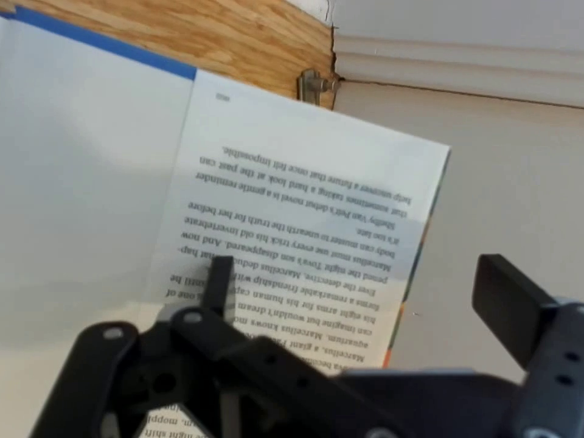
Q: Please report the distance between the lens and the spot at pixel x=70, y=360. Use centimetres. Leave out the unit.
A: 9.6
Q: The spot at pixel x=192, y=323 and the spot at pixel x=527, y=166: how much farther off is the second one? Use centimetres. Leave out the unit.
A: 17.9
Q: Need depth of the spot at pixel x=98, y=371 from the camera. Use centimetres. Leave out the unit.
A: 9.2
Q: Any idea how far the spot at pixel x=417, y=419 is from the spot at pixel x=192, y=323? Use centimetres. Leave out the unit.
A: 5.6
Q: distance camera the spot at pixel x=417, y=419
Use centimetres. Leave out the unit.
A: 8.4
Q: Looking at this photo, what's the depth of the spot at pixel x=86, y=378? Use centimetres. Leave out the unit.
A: 9.0
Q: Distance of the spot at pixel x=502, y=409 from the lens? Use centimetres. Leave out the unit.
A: 8.6
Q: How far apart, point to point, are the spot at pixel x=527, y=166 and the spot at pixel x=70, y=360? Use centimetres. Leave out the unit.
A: 28.4
